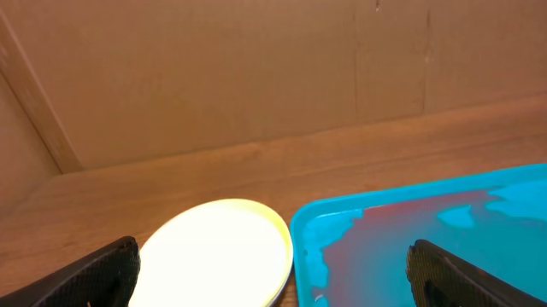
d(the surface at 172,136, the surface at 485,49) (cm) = 68.3
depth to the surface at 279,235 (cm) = 33.4
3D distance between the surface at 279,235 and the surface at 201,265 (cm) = 9.7
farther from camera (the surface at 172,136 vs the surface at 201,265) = surface at 172,136
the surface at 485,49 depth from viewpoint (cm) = 55.7
